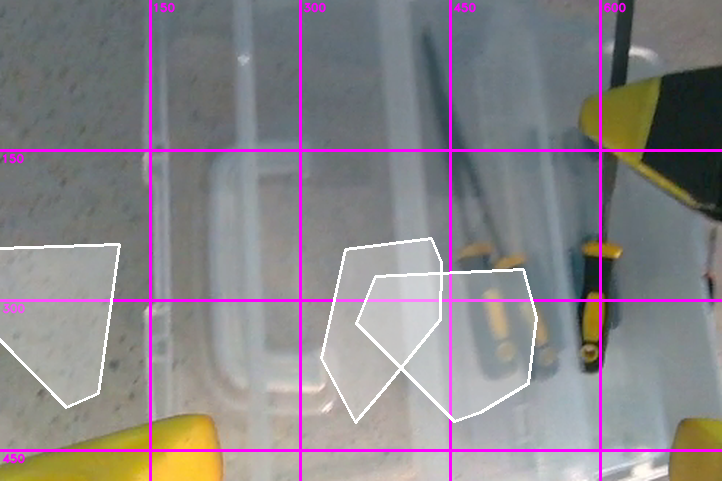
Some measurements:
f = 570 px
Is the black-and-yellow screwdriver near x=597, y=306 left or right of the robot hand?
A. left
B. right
B.
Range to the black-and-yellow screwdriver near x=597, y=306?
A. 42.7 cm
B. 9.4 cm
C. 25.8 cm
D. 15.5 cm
C.
